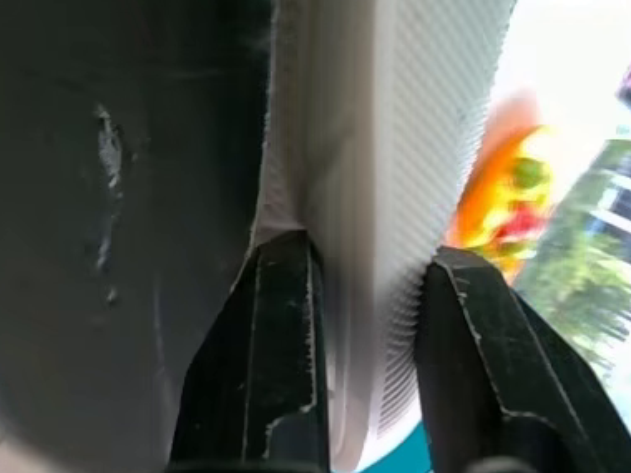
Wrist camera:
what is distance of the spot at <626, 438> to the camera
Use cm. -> 6.4 cm
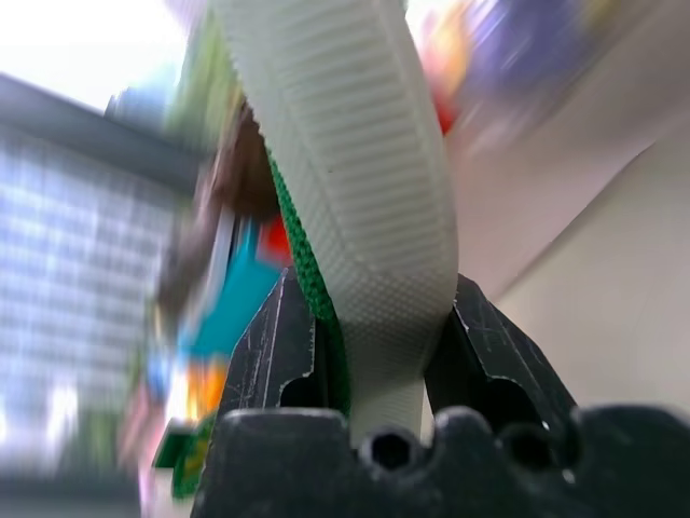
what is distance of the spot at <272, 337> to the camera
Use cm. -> 6.3 cm
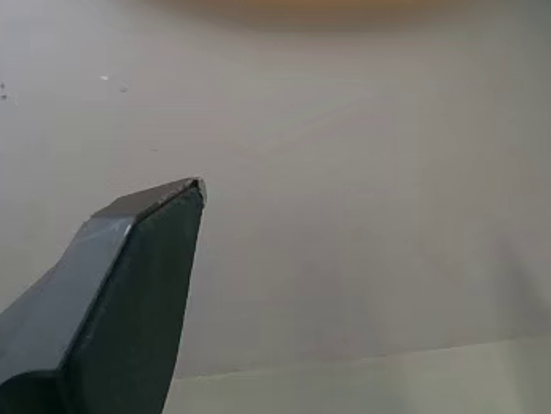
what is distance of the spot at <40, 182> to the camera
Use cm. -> 16.8 cm
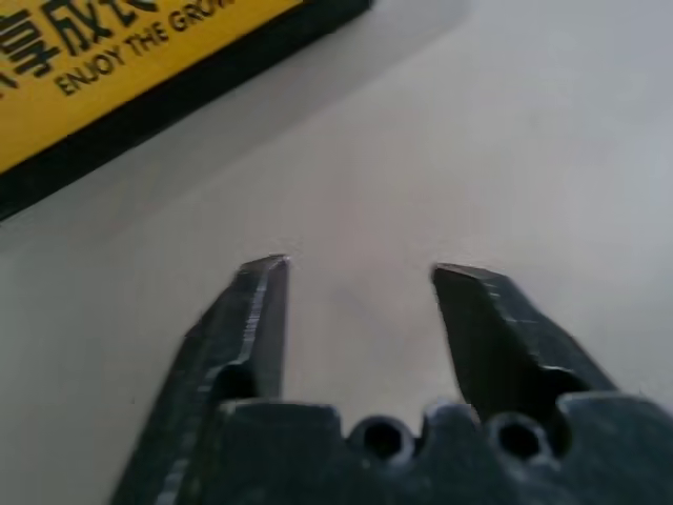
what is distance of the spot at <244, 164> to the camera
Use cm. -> 14.1 cm
